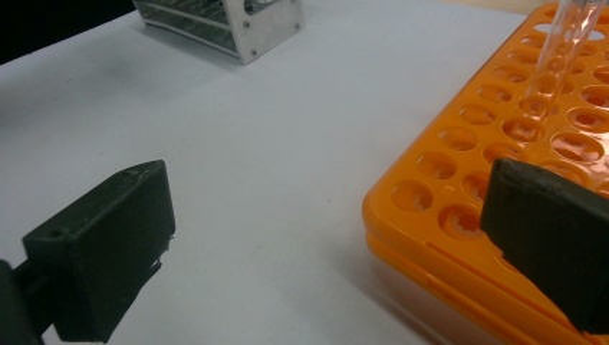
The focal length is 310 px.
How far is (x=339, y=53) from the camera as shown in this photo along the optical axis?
328 mm

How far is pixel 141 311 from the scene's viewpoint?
0.568ft

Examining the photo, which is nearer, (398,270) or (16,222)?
(398,270)

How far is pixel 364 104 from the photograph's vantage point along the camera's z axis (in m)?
0.266

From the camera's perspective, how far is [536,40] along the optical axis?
207mm

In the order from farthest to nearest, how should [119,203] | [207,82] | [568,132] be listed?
[207,82] → [568,132] → [119,203]

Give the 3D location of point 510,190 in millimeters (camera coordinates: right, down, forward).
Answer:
(49, 4, 74)

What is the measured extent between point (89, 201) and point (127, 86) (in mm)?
341

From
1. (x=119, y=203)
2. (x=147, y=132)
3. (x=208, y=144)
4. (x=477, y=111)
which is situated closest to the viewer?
(x=119, y=203)

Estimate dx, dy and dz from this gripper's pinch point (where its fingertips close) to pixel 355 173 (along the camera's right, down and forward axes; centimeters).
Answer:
(2.7, -0.6, 10.5)

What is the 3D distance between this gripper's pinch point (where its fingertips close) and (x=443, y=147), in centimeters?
7.6

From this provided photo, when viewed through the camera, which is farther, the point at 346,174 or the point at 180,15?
the point at 180,15

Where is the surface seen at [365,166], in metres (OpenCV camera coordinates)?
(0.043, -0.004, 0.219)

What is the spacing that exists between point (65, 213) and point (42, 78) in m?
0.464

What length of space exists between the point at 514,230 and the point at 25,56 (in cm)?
62.5

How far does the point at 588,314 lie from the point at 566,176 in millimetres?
97

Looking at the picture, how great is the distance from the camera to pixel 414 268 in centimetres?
13.9

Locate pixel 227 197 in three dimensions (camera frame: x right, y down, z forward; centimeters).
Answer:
(-5.4, 1.8, 21.9)

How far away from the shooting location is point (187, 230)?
206 mm

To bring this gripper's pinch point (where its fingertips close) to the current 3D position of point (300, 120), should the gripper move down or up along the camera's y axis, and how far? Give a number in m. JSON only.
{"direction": "up", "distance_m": 0.051}

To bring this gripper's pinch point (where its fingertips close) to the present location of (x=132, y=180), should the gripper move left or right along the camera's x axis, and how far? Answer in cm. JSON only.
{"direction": "left", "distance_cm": 4.9}

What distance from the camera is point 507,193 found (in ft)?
0.247

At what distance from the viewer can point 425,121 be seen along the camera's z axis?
240 mm

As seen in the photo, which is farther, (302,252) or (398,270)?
(302,252)

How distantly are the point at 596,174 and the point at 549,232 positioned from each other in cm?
9.7

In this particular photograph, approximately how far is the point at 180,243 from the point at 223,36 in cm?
24.4

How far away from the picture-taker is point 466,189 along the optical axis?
5.45 inches
